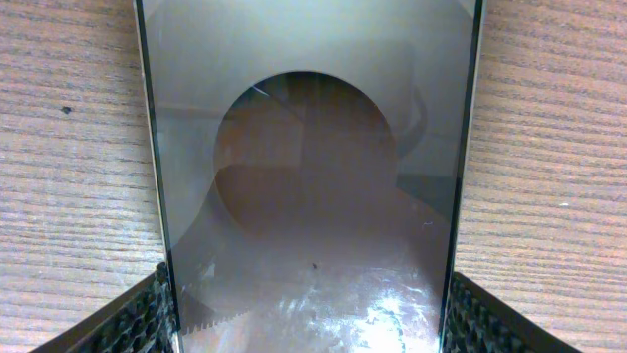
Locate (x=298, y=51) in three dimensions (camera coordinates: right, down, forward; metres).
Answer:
(-0.004, -0.031, 0.081)

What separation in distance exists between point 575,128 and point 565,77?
0.02m

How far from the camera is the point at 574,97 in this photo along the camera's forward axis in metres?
0.10

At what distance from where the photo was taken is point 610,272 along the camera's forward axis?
12.8 cm

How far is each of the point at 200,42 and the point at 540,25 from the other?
0.09 m

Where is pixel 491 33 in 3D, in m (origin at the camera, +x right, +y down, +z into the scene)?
(0.050, -0.040, 0.090)

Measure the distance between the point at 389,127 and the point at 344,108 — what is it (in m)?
0.01

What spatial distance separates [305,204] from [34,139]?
8.0 cm

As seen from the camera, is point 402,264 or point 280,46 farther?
point 402,264

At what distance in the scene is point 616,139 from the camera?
105 mm

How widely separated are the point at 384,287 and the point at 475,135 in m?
0.06

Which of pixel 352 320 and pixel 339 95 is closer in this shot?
pixel 339 95

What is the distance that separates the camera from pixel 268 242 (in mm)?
97

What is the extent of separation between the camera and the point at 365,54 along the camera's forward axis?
82mm

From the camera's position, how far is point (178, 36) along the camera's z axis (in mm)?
79

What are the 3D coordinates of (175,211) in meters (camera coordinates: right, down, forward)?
(-0.039, 0.010, 0.093)

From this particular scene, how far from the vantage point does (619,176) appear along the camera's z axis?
0.11 m

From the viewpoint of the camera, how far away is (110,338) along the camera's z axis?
65mm

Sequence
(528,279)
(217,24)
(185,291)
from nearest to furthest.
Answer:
1. (217,24)
2. (185,291)
3. (528,279)

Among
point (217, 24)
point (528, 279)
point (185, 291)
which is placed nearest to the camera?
point (217, 24)

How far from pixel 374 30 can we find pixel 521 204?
8.1 cm

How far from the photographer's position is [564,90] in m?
0.10

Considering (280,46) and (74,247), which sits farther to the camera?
(74,247)
